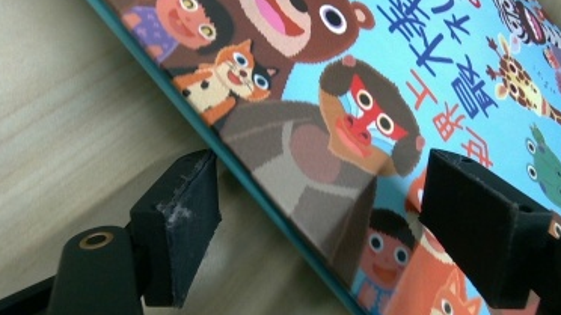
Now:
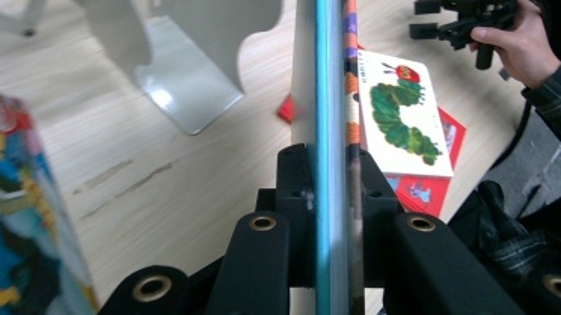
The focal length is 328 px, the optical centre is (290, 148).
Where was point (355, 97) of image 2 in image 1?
moved
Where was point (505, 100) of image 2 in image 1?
[558, 0]
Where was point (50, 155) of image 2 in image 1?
out of view
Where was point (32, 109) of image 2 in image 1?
out of view
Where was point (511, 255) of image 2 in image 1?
out of view
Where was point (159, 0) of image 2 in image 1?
out of view
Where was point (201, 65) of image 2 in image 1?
out of view
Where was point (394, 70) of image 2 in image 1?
out of view
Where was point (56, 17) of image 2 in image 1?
out of view
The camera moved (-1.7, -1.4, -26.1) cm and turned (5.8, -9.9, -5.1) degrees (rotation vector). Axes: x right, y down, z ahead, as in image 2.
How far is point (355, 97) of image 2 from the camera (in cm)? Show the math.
In image 1: it moved, so can't triangulate
Estimated depth ≈ 7.9 cm
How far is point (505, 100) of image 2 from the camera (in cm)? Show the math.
In image 1: (558, 0)
Lens distortion: small
With the camera's turn undone = (558, 0) rotated by (-5.8, 9.9, 5.1) degrees = (668, 46)
Disparity in x = 668 - 505 = 163 px
Pixels from centre = 668 - 290 = 378 px
Depth = (focal length × move right - pixels from centre × move ahead) / disparity = (328 × (-1.7) - 378 × (-26.1)) / 163 = (-557.6 - (-9865.8)) / 163 = 9308.2 / 163 = 57.1 cm
